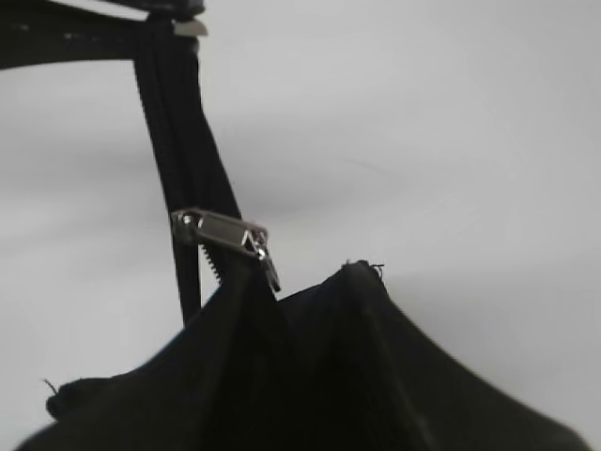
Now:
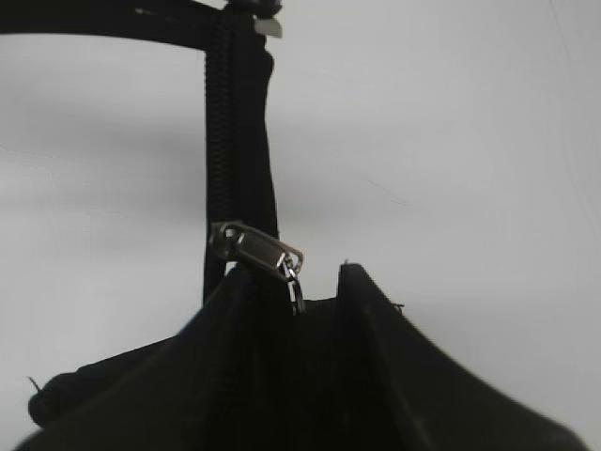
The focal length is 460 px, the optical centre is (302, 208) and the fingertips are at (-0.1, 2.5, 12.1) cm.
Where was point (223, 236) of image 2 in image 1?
[182, 223]
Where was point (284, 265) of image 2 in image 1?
[252, 243]
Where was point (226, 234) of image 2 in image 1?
[185, 220]
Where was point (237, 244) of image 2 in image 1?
[197, 228]
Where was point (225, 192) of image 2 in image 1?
[178, 183]
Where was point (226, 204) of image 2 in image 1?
[181, 194]
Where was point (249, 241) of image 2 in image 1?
[209, 224]
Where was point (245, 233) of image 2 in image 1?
[204, 217]
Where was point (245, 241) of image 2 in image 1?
[205, 225]
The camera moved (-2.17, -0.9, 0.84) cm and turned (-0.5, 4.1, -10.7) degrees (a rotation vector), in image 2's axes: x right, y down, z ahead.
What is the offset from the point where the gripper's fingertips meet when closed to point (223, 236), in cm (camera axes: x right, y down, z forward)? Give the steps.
In image 1: (182, 223)
Lens distortion: small
With the camera's turn undone = (182, 223) rotated by (0.5, -4.1, 10.7) degrees = (146, 193)
Shift in x = 146 - 223 = -77 px
Pixels from centre = 146 - 302 = -156 px
Depth = (focal length * move right - pixels from centre * move ahead) / shift = (460 * (-2.17) - (-156) * 0.84) / (-77) = (-998.2 - (-131.04)) / (-77) = -867.16 / (-77) = 11.3 cm
Right of the camera = (x - centre x) * depth / focal length = (223 - 302) * 11.3 / 460 = -1.9 cm
Down from the camera = (y - centre y) * depth / focal length = (236 - 208) * 11.3 / 460 = 0.7 cm
Offset = (right, down, depth) - fingertips = (-1.9, 0.7, 11.3) - (-0.1, 2.5, 12.1) = (-1.8, -1.8, -0.8) cm
Would the fingertips close on that exact spot? no
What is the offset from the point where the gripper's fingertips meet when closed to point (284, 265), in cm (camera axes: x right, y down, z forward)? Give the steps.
In image 1: (252, 243)
Lens distortion: small
With the camera's turn undone = (252, 243) rotated by (0.5, -4.1, 10.7) degrees = (213, 226)
Shift in x = 213 - 284 = -71 px
Pixels from centre = 213 - 302 = -89 px
Depth = (focal length * move right - pixels from centre * move ahead) / shift = (460 * (-2.17) - (-89) * 0.84) / (-71) = (-998.2 - (-74.76)) / (-71) = -923.44 / (-71) = 13.0 cm
Right of the camera = (x - centre x) * depth / focal length = (284 - 302) * 13.0 / 460 = -0.5 cm
Down from the camera = (y - centre y) * depth / focal length = (265 - 208) * 13.0 / 460 = 1.6 cm
Offset = (right, down, depth) - fingertips = (-0.5, 1.6, 13.0) - (-0.1, 2.5, 12.1) = (-0.4, -0.9, 0.9) cm
Would the fingertips close on that exact spot? maybe
